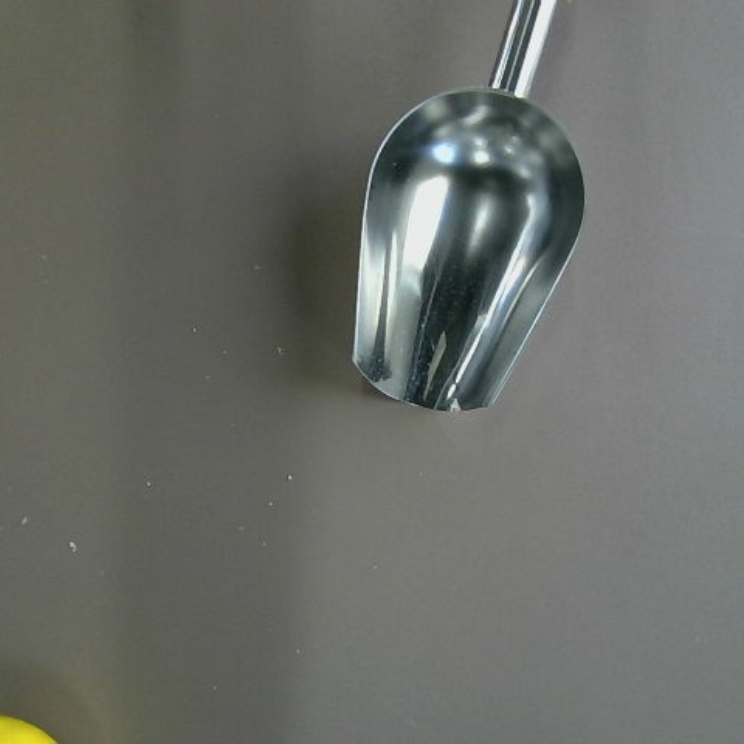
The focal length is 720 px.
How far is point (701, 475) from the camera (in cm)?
35.2
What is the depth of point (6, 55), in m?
0.352
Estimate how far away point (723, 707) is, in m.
0.353
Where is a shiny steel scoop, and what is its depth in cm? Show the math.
Position in the image: (476, 186)
Opposite edges: (368, 192), (582, 213)
Size in pixels = sqrt((582 - 368)^2 + (213 - 192)^2) = 215 px
Physical size: about 9.4 cm
Distance from the camera = focal length * physical size / size in pixels = 720 * 9.4 / 215 = 31.5 cm
